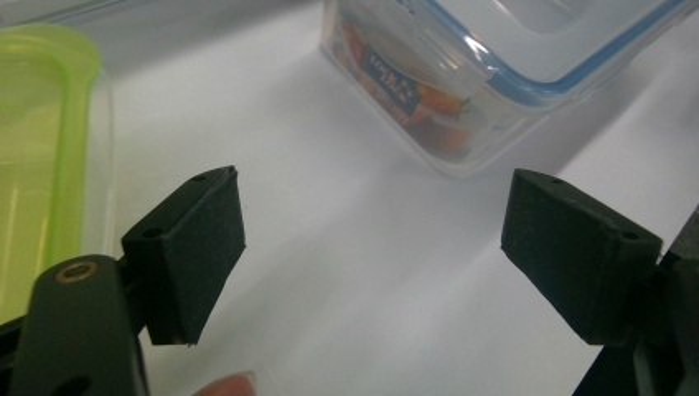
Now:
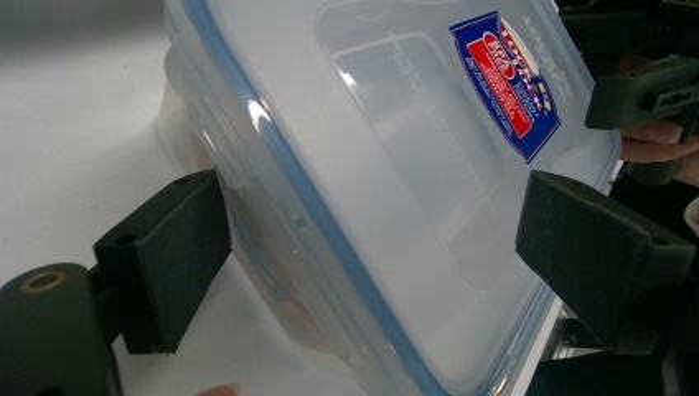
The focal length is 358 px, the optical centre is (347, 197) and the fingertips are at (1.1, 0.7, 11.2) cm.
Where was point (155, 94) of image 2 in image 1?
[316, 31]
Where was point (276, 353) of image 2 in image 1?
[417, 169]
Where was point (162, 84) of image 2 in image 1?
[320, 21]
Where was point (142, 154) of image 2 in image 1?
[315, 60]
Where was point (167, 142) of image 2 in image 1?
[328, 48]
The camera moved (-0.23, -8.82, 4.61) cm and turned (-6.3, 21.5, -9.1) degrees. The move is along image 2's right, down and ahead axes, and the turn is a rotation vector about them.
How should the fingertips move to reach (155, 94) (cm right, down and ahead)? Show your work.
Same point in image 1: (316, 31)
Lens distortion: small
Without the rotation = (316, 31) rotated by (6.3, -21.5, 9.1) degrees = (199, -55)
Disparity in y = -55 - 94 = -149 px
Pixels from centre = -55 - 197 = -252 px
Depth = (focal length * move down - pixels from centre * move ahead) / disparity = (358 * (-8.82) - (-252) * 4.61) / (-149) = (-3157.56 - (-1161.72)) / (-149) = -1995.84 / (-149) = 13.4 cm
Right of the camera = (x - centre x) * depth / focal length = (155 - 347) * 13.4 / 358 = -7.2 cm
Down from the camera = (y - centre y) * depth / focal length = (94 - 197) * 13.4 / 358 = -3.9 cm
Offset = (right, down, depth) - fingertips = (-7.2, -3.9, 13.4) - (1.1, 0.7, 11.2) = (-8.3, -4.6, 2.2) cm
Would the fingertips close on that exact spot? no
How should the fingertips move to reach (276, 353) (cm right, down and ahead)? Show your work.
Same point in image 1: (417, 169)
Lens distortion: small
Without the rotation = (417, 169) rotated by (6.3, -21.5, 9.1) degrees = (288, 130)
Disparity in y = 130 - 353 = -223 px
Pixels from centre = 130 - 197 = -67 px
Depth = (focal length * move down - pixels from centre * move ahead) / disparity = (358 * (-8.82) - (-67) * 4.61) / (-223) = (-3157.56 - (-308.87)) / (-223) = -2848.69 / (-223) = 12.8 cm
Right of the camera = (x - centre x) * depth / focal length = (276 - 347) * 12.8 / 358 = -2.5 cm
Down from the camera = (y - centre y) * depth / focal length = (353 - 197) * 12.8 / 358 = 5.6 cm
Offset = (right, down, depth) - fingertips = (-2.5, 5.6, 12.8) - (1.1, 0.7, 11.2) = (-3.6, 4.9, 1.6) cm
Would the fingertips close on that exact spot? no
